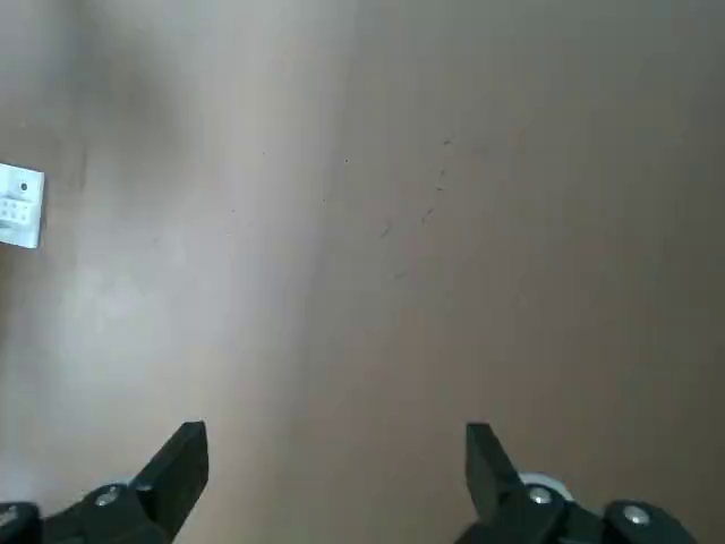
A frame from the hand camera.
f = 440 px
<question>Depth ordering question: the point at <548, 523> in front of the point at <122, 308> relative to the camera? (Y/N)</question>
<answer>Y</answer>
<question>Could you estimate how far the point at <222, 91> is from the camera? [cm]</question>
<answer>Approx. 53.5 centimetres</answer>
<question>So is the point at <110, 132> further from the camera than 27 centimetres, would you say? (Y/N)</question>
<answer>Y</answer>
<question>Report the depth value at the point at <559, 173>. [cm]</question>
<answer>Approx. 52.8 centimetres</answer>
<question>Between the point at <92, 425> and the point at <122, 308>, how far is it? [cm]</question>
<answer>Approx. 17.5 centimetres</answer>
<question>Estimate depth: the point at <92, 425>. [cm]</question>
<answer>Approx. 60.1 centimetres</answer>
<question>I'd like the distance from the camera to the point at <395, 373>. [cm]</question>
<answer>Approx. 57.1 centimetres</answer>
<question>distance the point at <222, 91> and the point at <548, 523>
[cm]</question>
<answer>Approx. 56.6 centimetres</answer>
